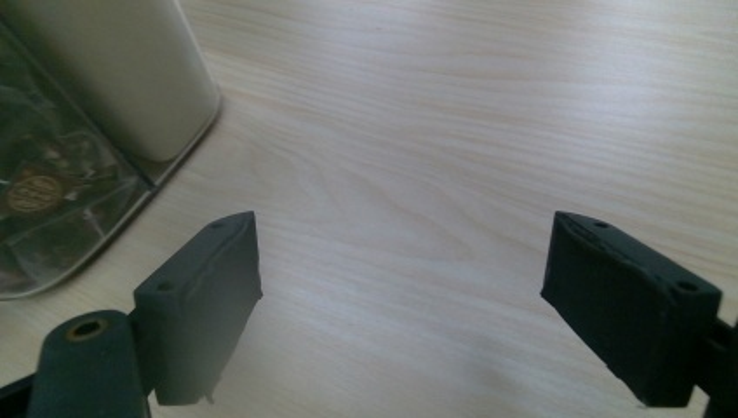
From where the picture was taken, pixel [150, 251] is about 0.167m away.
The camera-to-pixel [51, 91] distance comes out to 0.127m.
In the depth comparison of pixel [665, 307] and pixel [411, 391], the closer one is pixel [665, 307].
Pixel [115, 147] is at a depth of 0.154m.
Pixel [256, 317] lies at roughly 0.147m from the camera.
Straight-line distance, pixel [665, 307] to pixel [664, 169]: 0.141m.
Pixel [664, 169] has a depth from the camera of 0.172m.
